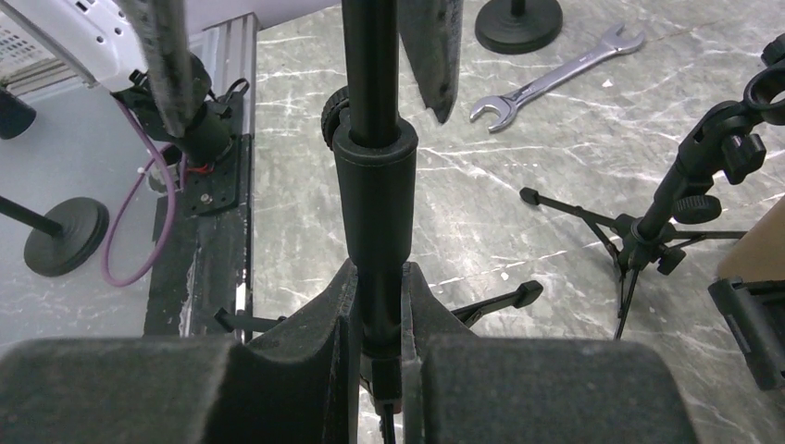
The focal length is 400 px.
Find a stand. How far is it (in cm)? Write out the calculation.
Pixel: (518, 23)
Opposite edges: (475, 27), (561, 27)
Apparent size = 561 − 475 = 86 px
True size ≈ 10.6 cm
Distance = focal length × true size / apparent size = 400 × 10.6 / 86 = 49.3 cm
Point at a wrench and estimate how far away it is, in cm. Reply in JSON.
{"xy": [505, 104], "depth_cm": 46.0}
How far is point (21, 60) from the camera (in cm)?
75.8
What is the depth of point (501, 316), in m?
0.356
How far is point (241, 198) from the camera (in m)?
0.487
